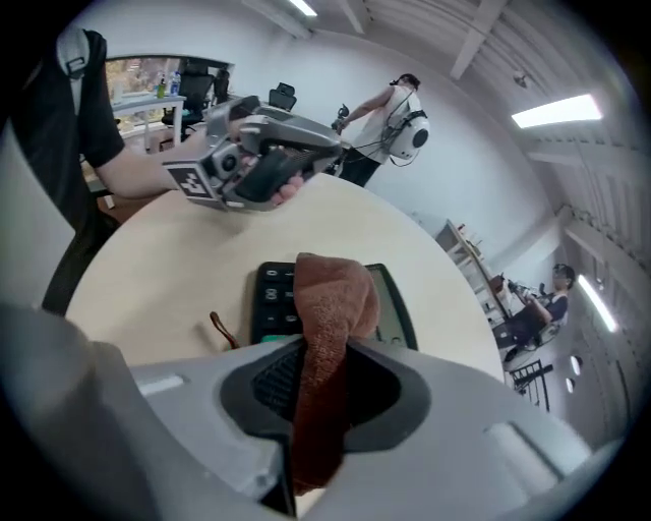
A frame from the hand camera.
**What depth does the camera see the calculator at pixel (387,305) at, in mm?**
It's 148mm away.

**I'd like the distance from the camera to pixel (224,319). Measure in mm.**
Maybe 119mm.

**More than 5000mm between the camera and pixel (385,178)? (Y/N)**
N

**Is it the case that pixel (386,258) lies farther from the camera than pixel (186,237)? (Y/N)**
Y

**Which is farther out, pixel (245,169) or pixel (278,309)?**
Pixel (245,169) is more distant.

